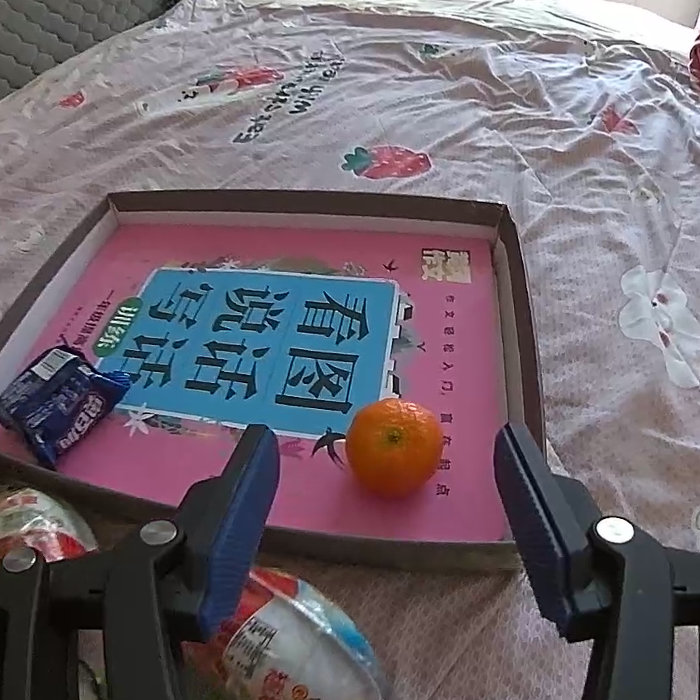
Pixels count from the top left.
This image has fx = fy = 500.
1. Which horizontal direction in the camera image points from the orange @ (x=393, y=440) toward the blue packet @ (x=56, y=399): left or right?
left
2. If things can only be pushed rightward in the camera's view, which of the blue packet @ (x=56, y=399) or the orange @ (x=393, y=440) should be pushed to widen the gap between them?
the orange
